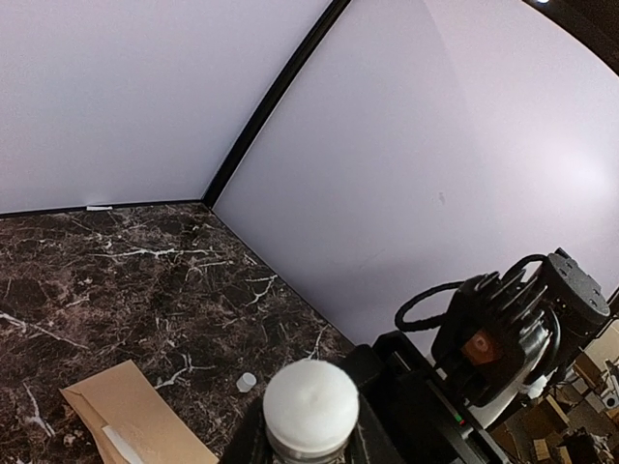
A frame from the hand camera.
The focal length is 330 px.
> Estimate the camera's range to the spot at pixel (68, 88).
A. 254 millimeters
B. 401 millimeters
B
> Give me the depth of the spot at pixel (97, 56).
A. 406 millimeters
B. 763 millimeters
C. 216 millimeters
A
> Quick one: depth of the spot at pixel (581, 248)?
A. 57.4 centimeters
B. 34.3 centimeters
A
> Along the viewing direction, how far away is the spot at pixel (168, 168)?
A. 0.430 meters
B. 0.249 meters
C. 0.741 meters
C
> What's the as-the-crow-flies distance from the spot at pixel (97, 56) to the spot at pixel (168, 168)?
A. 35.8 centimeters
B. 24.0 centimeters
A
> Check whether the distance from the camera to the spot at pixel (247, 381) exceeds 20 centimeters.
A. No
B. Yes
B
